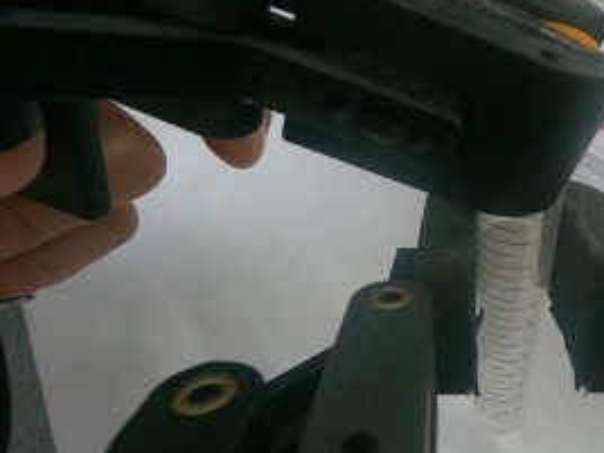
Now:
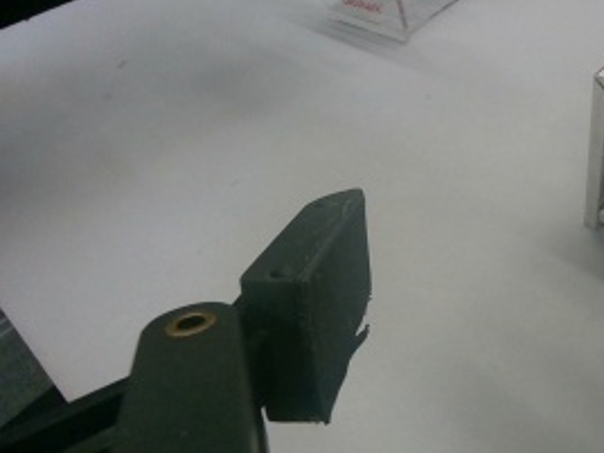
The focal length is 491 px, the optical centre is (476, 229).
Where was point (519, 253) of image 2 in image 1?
out of view
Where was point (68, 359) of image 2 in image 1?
out of view
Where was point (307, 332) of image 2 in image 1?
on the gripper
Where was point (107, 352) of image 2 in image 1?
out of view
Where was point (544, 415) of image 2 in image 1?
out of view
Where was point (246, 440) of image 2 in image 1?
on the gripper
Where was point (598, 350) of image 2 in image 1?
out of view
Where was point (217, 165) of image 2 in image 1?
hidden
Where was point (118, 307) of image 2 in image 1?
out of view
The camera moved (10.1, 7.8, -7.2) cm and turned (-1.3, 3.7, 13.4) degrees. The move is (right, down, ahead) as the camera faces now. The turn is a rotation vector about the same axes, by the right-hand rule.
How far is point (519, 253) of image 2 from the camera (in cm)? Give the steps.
Match in image 1: out of view, so can't triangulate
Depth ≈ 20.1 cm
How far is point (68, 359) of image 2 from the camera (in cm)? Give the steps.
Match in image 1: out of view, so can't triangulate
Depth ≈ 19.2 cm
